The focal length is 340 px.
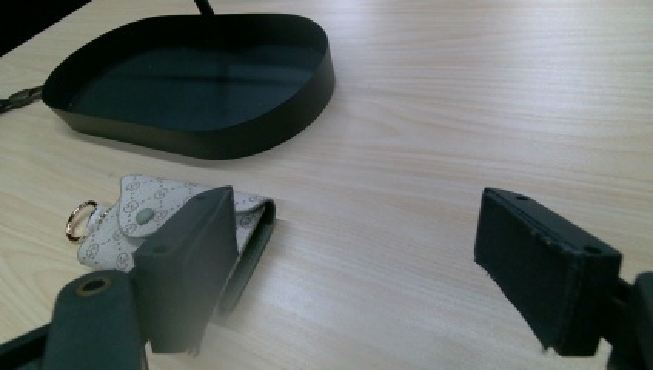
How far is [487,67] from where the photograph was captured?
9.72 inches

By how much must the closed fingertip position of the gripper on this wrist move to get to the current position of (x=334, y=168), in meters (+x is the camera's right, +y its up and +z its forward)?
(-0.003, 0.017, 0.104)

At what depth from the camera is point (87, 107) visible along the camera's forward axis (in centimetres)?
33.5

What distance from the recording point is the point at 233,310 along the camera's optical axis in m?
0.170

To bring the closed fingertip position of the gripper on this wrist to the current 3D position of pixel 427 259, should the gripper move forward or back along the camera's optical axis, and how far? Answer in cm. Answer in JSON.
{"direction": "forward", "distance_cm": 5.4}

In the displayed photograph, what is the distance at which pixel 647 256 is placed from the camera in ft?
0.480

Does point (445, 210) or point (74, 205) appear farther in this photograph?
point (74, 205)

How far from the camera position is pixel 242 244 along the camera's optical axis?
17.1 cm

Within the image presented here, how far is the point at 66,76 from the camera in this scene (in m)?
0.346

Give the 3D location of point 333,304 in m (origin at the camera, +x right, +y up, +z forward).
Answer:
(0.004, -0.058, 0.162)

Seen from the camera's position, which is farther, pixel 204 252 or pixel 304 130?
pixel 304 130

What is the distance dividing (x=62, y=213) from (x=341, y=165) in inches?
8.15

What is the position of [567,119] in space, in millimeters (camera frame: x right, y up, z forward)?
(147, 40, 202)

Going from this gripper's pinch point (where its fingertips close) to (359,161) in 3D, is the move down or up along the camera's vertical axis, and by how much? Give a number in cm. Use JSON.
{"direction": "up", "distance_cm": 2.2}

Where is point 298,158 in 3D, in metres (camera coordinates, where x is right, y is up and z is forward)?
(-0.019, 0.018, 0.229)

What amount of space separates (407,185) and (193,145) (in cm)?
15.0

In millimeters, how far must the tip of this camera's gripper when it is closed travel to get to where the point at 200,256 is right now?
54

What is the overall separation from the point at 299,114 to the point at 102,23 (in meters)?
0.439

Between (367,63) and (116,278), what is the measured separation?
0.856 ft

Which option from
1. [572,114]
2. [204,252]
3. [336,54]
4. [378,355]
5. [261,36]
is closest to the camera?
[204,252]

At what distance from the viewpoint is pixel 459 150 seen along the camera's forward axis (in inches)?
8.06

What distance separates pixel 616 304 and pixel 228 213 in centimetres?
8.8

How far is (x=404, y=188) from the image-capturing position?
19.6cm

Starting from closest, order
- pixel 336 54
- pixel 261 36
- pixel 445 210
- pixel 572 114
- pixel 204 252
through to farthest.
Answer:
pixel 204 252, pixel 445 210, pixel 572 114, pixel 336 54, pixel 261 36

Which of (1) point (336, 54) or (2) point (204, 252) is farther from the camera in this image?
(1) point (336, 54)

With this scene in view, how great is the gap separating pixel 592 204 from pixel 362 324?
129 mm

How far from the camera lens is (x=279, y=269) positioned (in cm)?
18.0
